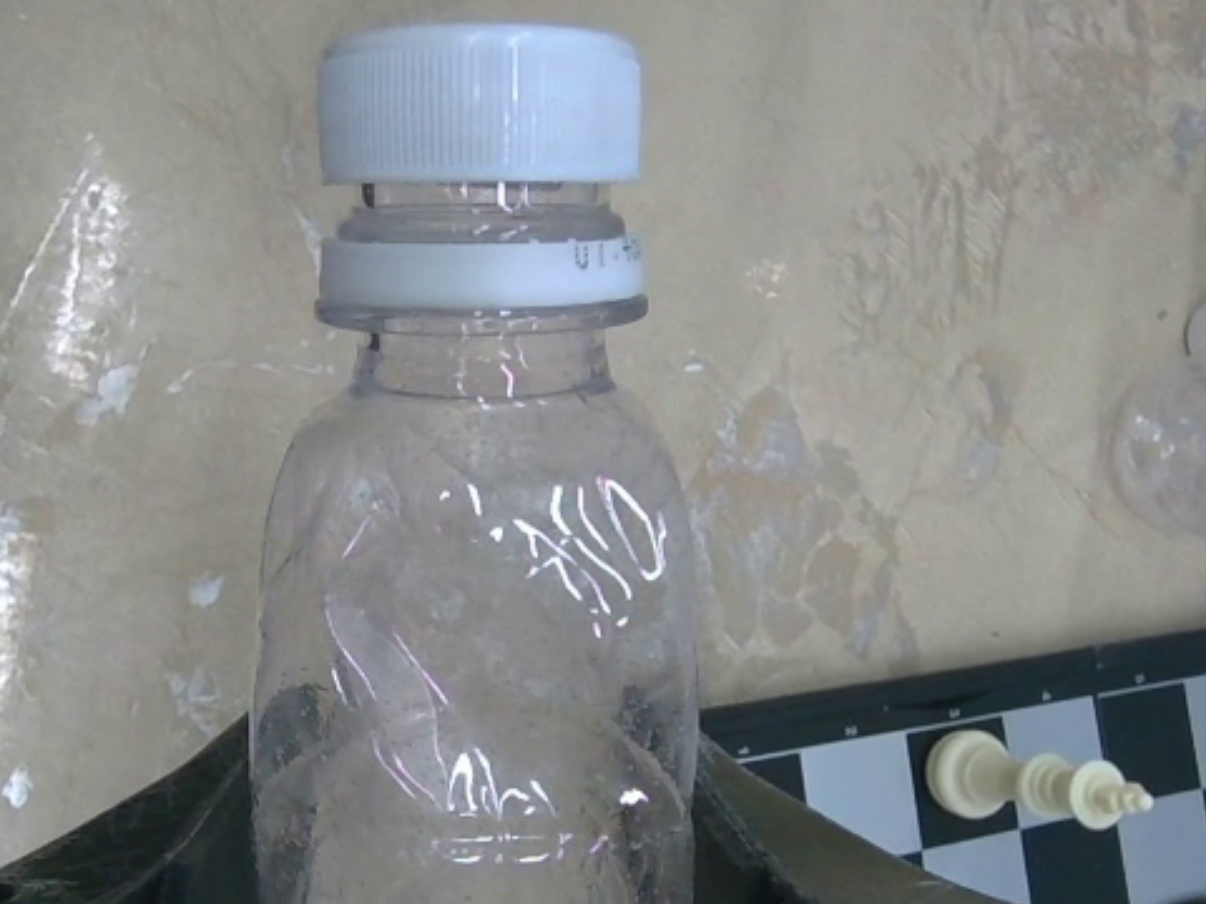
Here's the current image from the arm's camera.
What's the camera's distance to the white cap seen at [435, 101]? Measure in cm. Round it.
8
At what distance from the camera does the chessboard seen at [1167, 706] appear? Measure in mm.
317
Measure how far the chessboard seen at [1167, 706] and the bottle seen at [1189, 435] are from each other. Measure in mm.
105
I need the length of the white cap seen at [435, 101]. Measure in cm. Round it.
3
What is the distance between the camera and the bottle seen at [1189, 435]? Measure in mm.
351
